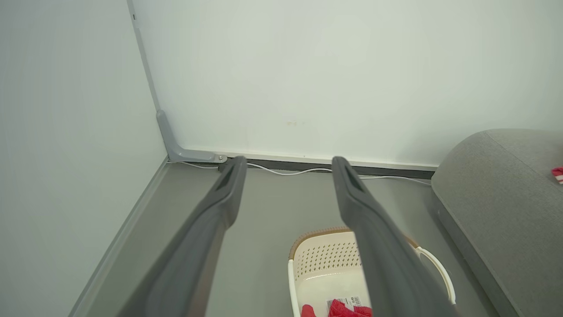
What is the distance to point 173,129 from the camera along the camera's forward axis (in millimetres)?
660

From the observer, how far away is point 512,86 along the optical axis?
58.4cm

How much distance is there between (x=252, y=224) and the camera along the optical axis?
0.584 metres

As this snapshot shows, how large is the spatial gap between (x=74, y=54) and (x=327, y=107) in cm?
56.2

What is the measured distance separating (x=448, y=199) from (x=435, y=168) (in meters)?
0.234

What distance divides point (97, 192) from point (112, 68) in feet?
0.810

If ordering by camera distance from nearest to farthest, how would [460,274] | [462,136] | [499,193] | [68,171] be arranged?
[68,171], [499,193], [460,274], [462,136]

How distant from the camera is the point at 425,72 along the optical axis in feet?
1.875

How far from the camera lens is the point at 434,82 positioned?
0.588m

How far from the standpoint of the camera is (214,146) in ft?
2.322

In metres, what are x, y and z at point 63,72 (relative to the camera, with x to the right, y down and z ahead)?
(-0.337, -0.124, 0.312)

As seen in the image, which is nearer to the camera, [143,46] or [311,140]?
[143,46]

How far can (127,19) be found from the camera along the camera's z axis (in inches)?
17.58

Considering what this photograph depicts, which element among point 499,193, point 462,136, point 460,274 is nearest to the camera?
point 499,193

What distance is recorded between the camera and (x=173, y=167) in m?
0.715

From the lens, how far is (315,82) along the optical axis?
1.921 feet

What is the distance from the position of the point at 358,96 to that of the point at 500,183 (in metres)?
0.377

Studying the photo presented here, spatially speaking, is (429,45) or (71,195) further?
(429,45)

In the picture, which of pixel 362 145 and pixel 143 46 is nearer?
pixel 143 46

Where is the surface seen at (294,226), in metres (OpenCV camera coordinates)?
(0.038, 0.202, 0.593)

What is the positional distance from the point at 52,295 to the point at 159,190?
351mm

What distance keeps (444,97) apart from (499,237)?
1.292 ft

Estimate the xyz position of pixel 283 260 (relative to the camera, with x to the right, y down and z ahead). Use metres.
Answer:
(0.007, 0.259, 0.514)
